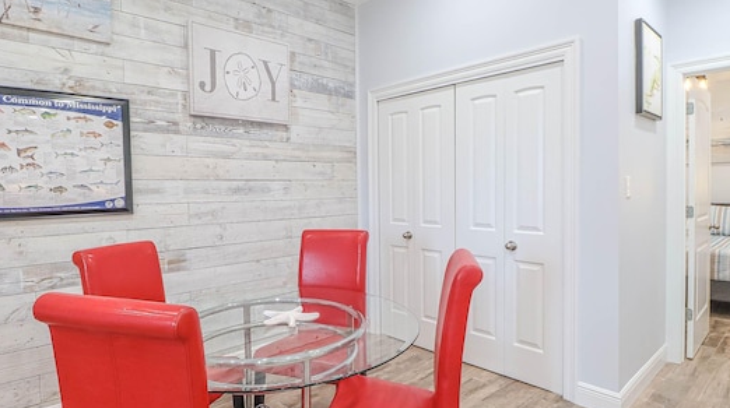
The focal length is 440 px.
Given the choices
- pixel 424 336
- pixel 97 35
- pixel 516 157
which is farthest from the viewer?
pixel 424 336

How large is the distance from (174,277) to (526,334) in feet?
7.20

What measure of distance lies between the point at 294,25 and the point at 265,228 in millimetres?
1511

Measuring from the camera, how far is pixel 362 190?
3744 millimetres

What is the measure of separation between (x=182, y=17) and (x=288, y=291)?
1.92 metres

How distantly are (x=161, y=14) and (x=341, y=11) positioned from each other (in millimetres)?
1496

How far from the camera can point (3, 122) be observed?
2058 millimetres

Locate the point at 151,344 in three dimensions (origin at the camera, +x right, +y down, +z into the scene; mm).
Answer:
(-430, 283, 873)

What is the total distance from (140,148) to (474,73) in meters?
2.13

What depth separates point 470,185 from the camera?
3.01 meters

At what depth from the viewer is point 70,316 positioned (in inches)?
35.4

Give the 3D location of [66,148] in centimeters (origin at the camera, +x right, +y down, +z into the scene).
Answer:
(-155, -29, 224)

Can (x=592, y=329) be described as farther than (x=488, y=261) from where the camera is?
No

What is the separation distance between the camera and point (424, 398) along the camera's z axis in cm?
163

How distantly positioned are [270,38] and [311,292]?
1.82 meters

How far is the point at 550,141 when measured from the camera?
262cm

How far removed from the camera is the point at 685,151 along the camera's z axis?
3.11 m

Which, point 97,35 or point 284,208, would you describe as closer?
point 97,35

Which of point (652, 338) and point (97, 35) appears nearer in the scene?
point (97, 35)

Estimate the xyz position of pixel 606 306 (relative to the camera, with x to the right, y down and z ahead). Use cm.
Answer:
(130, 55, 243)

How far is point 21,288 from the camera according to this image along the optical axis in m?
2.14

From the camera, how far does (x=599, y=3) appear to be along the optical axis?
2.39 m

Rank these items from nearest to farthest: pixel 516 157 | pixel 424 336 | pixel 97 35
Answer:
pixel 97 35
pixel 516 157
pixel 424 336
